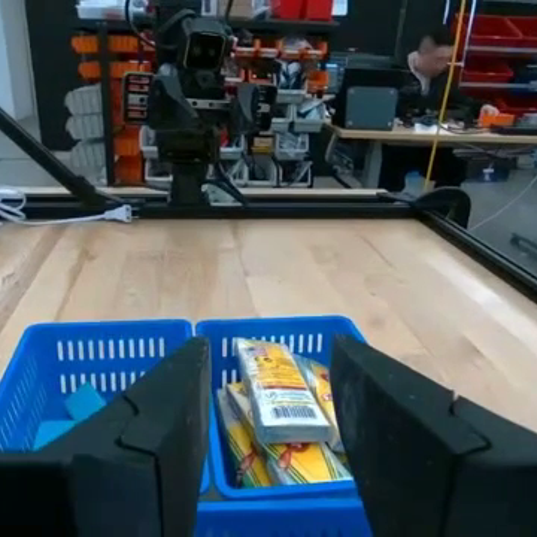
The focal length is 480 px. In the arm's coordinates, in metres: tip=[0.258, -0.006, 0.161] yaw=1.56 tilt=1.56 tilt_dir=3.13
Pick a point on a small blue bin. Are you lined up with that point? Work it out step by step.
Small blue bin: pixel (305, 333)
Spot straight below the gripper: below the picture
Error right in the picture ≈ 0.052 m
Error up in the picture ≈ 0.217 m
Picture right, in the arm's axes = (cos(yaw), sin(yaw)) = (cos(1.56), sin(1.56)) = (0.011, 1.000)
Picture up, in the arm's axes = (-sin(yaw), cos(yaw)) = (-1.000, 0.011)
Move = error right × picture right + error up × picture up = 0.052 × (0.011, 1.000) + 0.217 × (-1.000, 0.011) = (-0.216, 0.054) m
Goal = tip + move = (0.258, -0.006) + (-0.216, 0.054) = (0.042, 0.048) m
Distance to move = √((-0.216)² + 0.054²) = 0.223 m
Lined up (within 0.02 m)? 0.223 ≥ 0.02, so no
